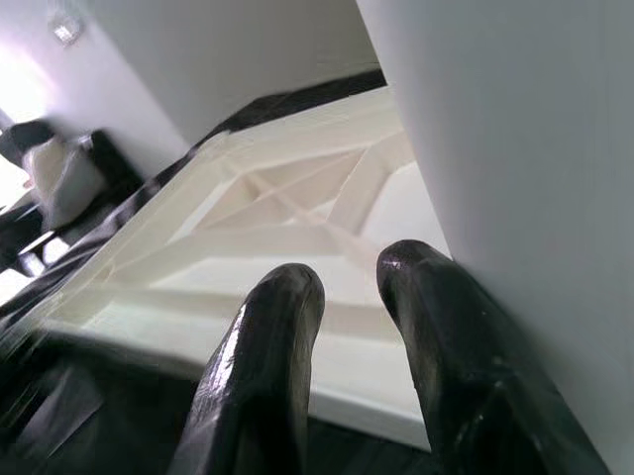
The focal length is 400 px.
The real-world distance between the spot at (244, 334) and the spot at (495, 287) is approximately 0.047 m.
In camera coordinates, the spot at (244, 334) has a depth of 0.067 m.
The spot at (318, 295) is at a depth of 0.094 m.
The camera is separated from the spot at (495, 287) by 0.075 m.
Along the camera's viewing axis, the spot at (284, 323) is 0.069 m out.
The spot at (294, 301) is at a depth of 0.077 m.
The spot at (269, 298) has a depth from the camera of 0.075 m.
